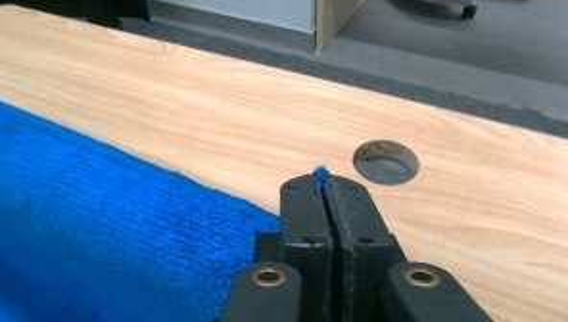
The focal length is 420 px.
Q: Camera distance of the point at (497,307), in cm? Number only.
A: 23.0
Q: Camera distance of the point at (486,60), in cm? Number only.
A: 150.1
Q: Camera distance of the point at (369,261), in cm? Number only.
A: 7.6
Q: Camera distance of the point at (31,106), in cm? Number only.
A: 38.8
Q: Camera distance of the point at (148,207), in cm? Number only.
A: 13.7
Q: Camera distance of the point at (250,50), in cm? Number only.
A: 162.1
